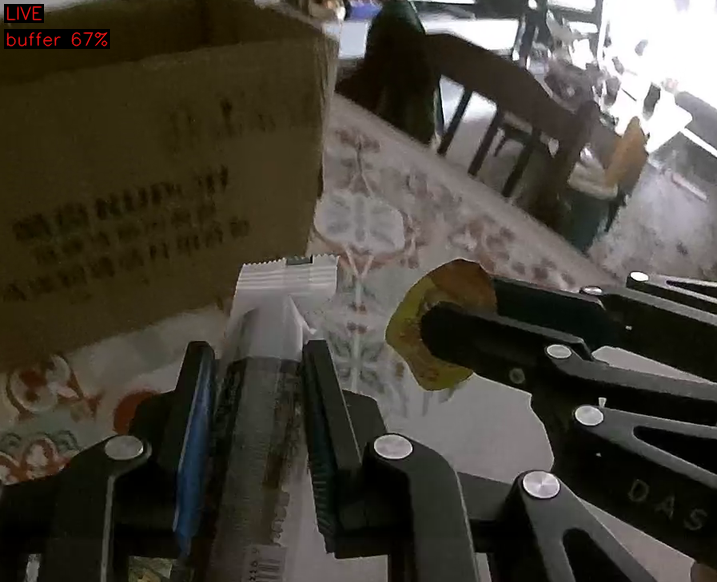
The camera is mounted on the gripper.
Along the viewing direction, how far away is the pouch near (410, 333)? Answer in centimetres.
~17.1 centimetres
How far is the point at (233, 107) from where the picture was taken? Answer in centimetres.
~19.5 centimetres
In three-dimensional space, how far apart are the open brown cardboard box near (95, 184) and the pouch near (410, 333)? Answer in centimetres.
~13.6 centimetres
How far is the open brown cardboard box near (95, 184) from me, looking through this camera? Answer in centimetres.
~17.5 centimetres
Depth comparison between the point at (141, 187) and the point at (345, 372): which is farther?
The point at (345, 372)
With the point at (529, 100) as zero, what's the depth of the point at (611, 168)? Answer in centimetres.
~108.1 centimetres
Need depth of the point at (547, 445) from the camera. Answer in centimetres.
~25.5 centimetres
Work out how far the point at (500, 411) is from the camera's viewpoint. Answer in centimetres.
~26.7 centimetres
